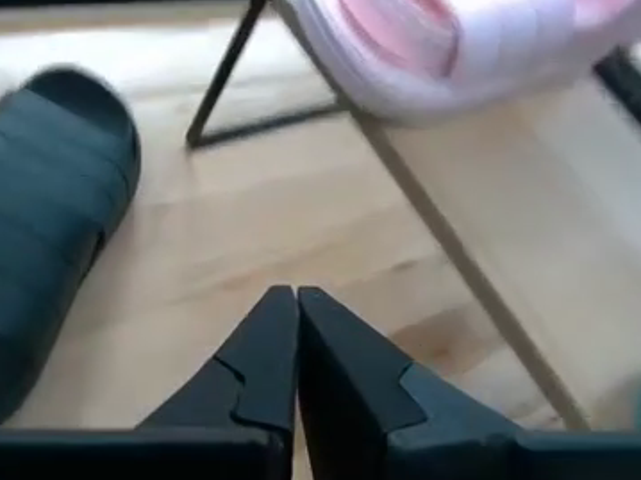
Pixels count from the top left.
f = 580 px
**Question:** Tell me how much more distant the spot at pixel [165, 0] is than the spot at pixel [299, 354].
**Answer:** The spot at pixel [165, 0] is 39.1 cm farther back.

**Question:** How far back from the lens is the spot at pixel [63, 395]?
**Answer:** 30.0 cm or so.

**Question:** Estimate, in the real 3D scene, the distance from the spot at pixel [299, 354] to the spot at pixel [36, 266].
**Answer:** Looks like 19.2 cm.

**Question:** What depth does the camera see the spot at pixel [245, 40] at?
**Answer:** About 33.1 cm from the camera.

